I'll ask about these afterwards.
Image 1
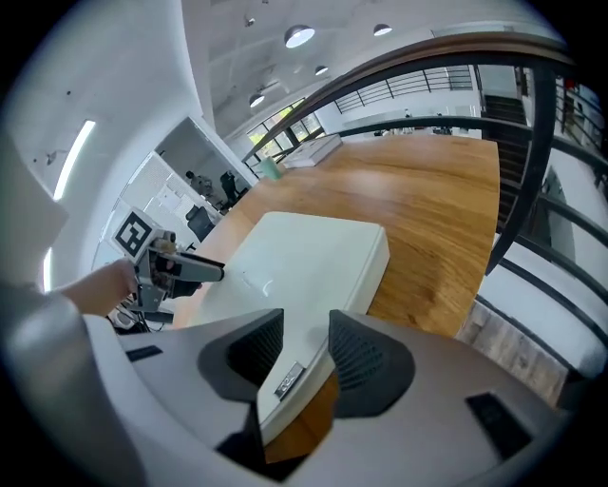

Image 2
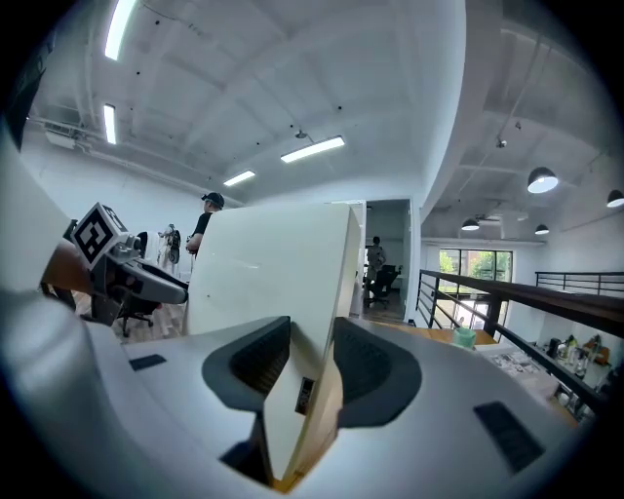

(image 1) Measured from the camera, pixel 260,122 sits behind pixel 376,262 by 175.4in.
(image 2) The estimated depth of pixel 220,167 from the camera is 153.4in.
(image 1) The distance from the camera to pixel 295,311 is 5.2in.
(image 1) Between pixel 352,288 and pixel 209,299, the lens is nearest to pixel 352,288.
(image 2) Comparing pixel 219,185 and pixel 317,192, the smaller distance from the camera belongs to pixel 317,192.
